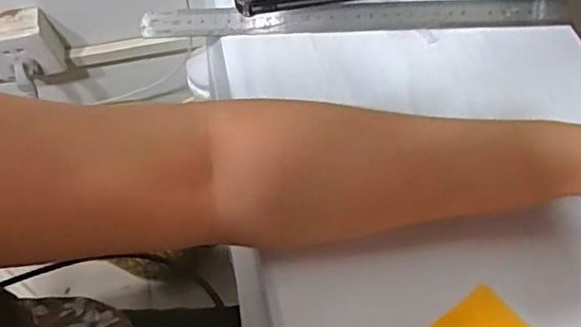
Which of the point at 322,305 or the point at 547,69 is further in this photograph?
the point at 547,69

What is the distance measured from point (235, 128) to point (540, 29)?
0.25 metres

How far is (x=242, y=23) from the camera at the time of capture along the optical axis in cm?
46.1

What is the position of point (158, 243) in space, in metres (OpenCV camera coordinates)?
(-0.073, 0.045, 0.339)

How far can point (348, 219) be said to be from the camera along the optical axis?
1.126 ft

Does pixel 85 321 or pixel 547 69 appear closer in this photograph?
pixel 547 69

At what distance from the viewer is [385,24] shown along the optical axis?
44.8 centimetres

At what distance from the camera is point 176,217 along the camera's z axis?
12.93 inches

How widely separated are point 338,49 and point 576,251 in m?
0.21

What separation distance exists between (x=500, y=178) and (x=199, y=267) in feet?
2.56

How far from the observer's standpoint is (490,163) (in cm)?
33.1

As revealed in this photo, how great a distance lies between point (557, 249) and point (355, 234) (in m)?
0.13

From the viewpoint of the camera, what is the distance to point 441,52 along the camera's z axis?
0.43 m

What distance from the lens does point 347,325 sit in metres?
0.35

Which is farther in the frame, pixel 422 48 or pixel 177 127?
pixel 422 48

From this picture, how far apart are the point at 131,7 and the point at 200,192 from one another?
0.53 meters

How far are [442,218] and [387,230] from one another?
0.111 ft

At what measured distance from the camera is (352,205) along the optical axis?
1.113 feet

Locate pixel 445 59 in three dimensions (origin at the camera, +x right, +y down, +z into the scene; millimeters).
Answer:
(113, -75, 430)

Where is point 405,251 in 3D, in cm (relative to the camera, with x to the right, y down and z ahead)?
(7.0, 5.4, 36.6)

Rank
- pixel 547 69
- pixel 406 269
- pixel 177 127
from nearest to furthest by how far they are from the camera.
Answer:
pixel 177 127 → pixel 406 269 → pixel 547 69

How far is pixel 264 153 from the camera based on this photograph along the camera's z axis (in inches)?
13.11

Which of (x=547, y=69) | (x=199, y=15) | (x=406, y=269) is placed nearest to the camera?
(x=406, y=269)
